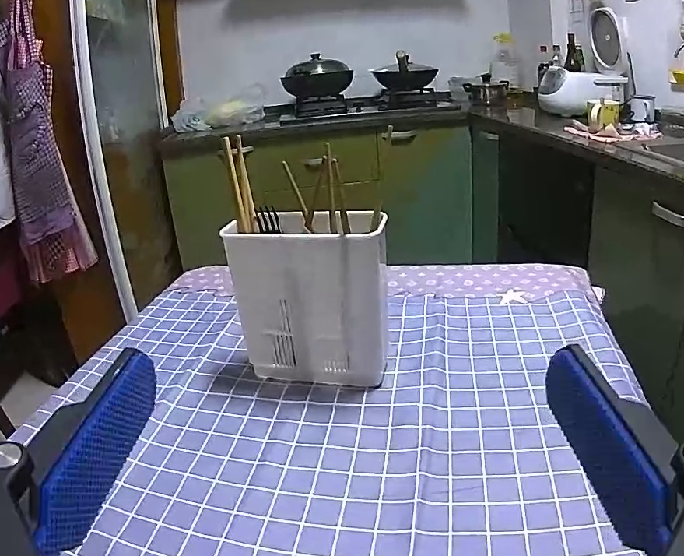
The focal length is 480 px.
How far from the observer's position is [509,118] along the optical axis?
157.3 centimetres

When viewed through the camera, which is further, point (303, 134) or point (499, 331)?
point (303, 134)

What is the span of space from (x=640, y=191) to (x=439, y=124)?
3.600ft

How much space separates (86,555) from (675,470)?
1.198 feet

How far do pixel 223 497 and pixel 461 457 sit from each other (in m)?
0.188

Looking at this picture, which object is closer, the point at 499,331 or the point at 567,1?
the point at 499,331

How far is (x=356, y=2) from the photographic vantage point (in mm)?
2091

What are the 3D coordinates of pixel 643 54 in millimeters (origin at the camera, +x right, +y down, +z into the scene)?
(1106, -781, 1351)

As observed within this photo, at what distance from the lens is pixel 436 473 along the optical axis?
1.137 ft

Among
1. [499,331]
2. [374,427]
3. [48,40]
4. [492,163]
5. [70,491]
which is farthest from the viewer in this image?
[492,163]

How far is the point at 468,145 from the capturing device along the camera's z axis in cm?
188.6

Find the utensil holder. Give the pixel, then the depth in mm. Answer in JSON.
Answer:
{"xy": [306, 294], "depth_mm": 421}

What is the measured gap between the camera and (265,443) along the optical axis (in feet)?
1.294

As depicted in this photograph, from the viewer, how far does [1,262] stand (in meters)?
1.261

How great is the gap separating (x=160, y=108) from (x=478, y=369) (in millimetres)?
1898

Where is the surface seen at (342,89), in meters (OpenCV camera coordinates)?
(0.003, -0.818, 1.973)

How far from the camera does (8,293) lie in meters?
1.307

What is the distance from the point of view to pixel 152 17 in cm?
172.9
